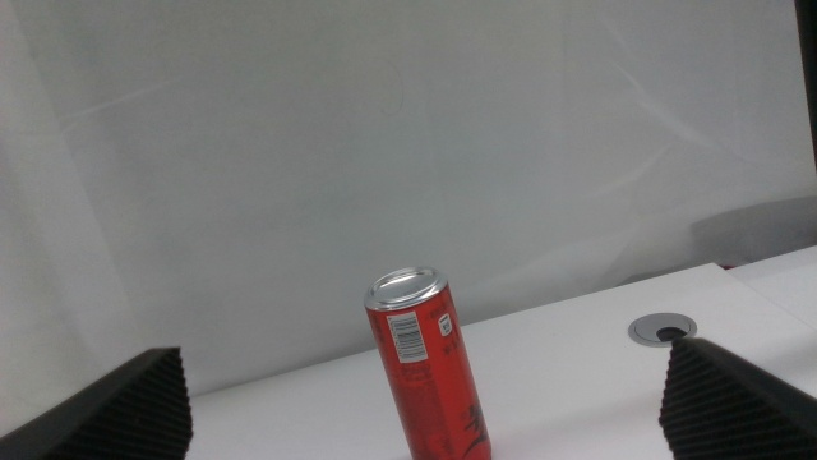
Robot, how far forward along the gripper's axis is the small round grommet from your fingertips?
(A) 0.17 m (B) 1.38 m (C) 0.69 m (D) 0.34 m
D
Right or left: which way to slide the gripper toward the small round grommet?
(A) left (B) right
B
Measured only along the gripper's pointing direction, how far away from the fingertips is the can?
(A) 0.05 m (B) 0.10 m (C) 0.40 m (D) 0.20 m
D
